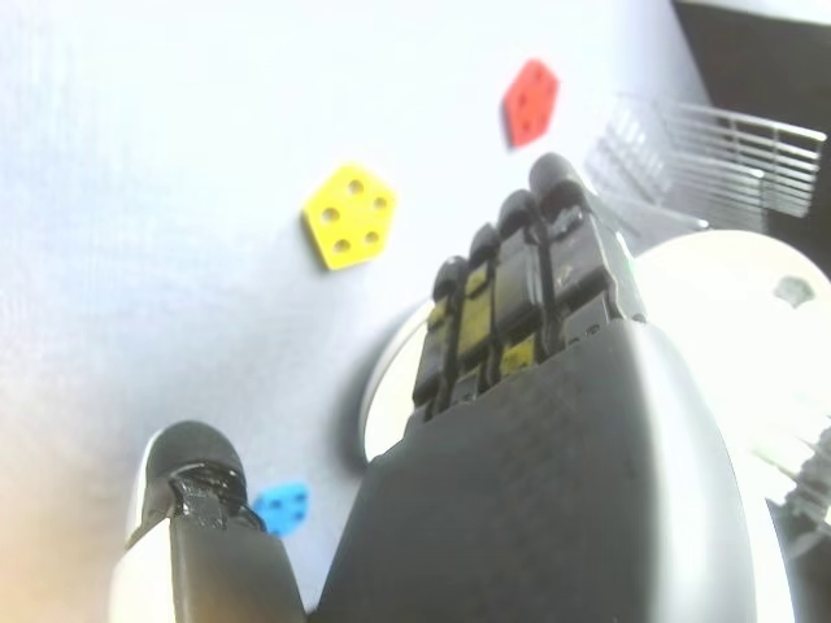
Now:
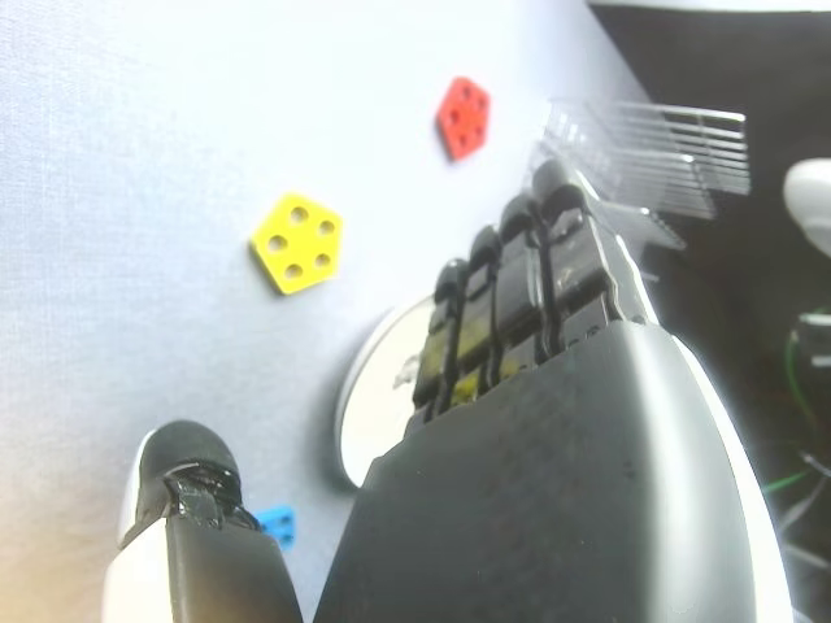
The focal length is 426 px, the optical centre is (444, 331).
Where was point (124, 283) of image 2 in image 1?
[170, 240]
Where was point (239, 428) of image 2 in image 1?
[267, 402]
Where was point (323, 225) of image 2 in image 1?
[377, 201]
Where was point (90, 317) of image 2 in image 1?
[132, 272]
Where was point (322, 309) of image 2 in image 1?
[363, 289]
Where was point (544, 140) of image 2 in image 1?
[604, 137]
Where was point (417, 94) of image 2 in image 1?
[488, 72]
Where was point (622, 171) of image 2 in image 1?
[674, 177]
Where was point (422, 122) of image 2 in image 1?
[489, 105]
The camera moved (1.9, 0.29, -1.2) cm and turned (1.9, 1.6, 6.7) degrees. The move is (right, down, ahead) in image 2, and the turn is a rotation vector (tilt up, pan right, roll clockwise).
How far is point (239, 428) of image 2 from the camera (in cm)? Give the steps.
Match in image 1: (267, 402)
Lens distortion: small
With the camera's turn undone = (267, 402) rotated by (-1.9, -1.6, -6.7) degrees = (262, 439)
Parallax in x = 262 - 239 = 23 px
Pixels from centre = 262 - 444 = -182 px
Depth = (focal length * move right - pixels from centre * move ahead) / parallax = (426 * 1.9 - (-182) * (-1.2)) / 23 = (809.4 - 218.4) / 23 = 591 / 23 = 25.7 cm
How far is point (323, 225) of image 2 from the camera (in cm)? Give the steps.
Match in image 1: (377, 201)
Lens distortion: small
With the camera's turn undone = (377, 201) rotated by (-1.9, -1.6, -6.7) degrees = (352, 225)
Parallax in x = 352 - 323 = 29 px
Pixels from centre = 352 - 444 = -92 px
Depth = (focal length * move right - pixels from centre * move ahead) / parallax = (426 * 1.9 - (-92) * (-1.2)) / 29 = (809.4 - 110.4) / 29 = 699 / 29 = 24.1 cm
